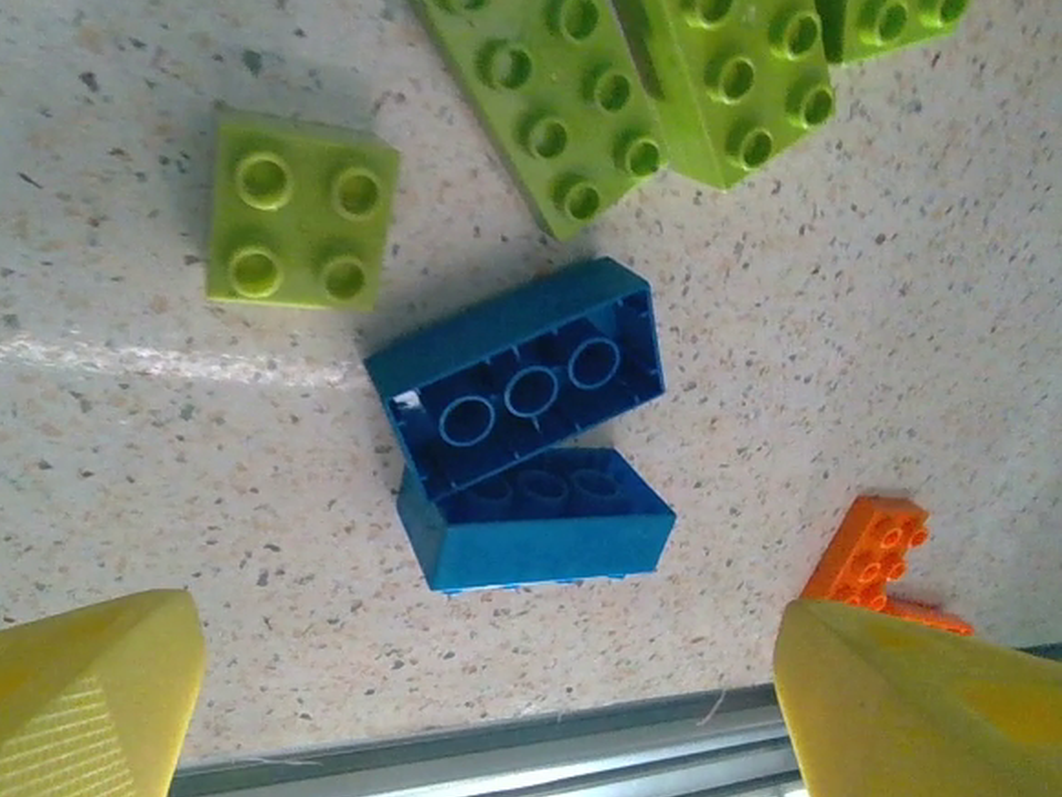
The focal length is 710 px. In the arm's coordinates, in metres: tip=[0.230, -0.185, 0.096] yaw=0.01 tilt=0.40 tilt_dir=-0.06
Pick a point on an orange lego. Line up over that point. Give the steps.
Orange lego: pixel (870, 547)
Spot straight below the gripper: (353, 373)
Error right in the picture: about 0.186 m
Error up in the picture: about -0.111 m
Picture right, in the arm's axes = (cos(yaw), sin(yaw)) = (cos(0.01), sin(0.01)) = (1.000, 0.010)
Picture up, in the arm's axes = (-sin(yaw), cos(yaw)) = (-0.010, 1.000)
Move = error right * picture right + error up * picture up = 0.186 * (1.000, 0.010) + (-0.111) * (-0.010, 1.000) = (0.187, -0.109) m
Target = tip + move = (0.230, -0.185) + (0.187, -0.109) = (0.417, -0.294) m
Length of the move = sqrt(0.187^2 + (-0.109)^2) = 0.216 m
Lined up before moving (within 0.02 m)? 0.216 >= 0.02, so no
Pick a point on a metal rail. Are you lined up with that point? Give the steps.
Metal rail: pixel (496, 766)
Spot straight below the gripper: (353, 373)
Error right in the picture: about 0.040 m
Error up in the picture: about -0.182 m
Picture right, in the arm's axes = (cos(yaw), sin(yaw)) = (cos(0.01), sin(0.01)) = (1.000, 0.010)
Picture up, in the arm's axes = (-sin(yaw), cos(yaw)) = (-0.010, 1.000)
Move = error right * picture right + error up * picture up = 0.040 * (1.000, 0.010) + (-0.182) * (-0.010, 1.000) = (0.042, -0.182) m
Target = tip + move = (0.230, -0.185) + (0.042, -0.182) = (0.272, -0.367) m
Length of the move = sqrt(0.042^2 + (-0.182)^2) = 0.187 m
Lined up (within 0.02 m)? 0.187 >= 0.02, so no
